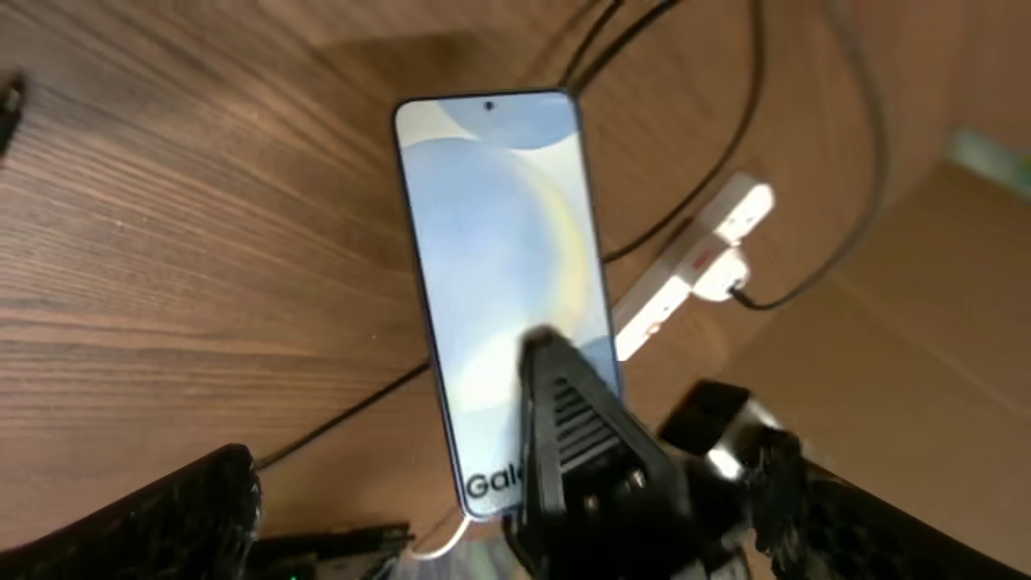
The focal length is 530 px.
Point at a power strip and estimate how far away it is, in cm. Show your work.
Pixel: (699, 266)
Endpoints: (665, 246), (722, 299)
Size in the image = sqrt((722 - 665)^2 + (299 - 246)^2) = 78 px
Actual size ≈ 6.6 cm
Distance from the camera = focal length * actual size / size in the image = 530 * 6.6 / 78 = 44.8 cm
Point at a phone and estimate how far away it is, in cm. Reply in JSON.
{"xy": [488, 145], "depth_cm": 19.3}
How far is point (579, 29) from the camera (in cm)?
27.3
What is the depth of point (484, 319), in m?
0.195
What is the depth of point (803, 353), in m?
0.735
